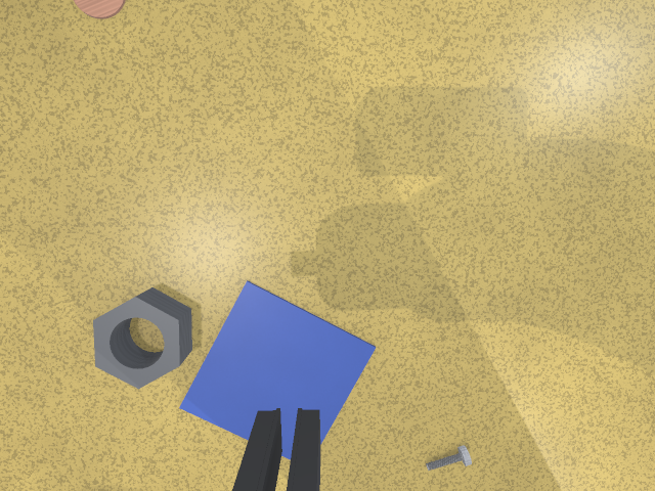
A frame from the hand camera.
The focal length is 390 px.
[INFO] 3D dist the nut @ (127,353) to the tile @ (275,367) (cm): 7.3
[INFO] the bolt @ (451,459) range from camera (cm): 21.0
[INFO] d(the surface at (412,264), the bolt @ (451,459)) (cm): 10.9
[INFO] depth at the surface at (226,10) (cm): 18.4
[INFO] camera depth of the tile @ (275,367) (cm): 20.2
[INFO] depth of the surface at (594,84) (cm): 19.8
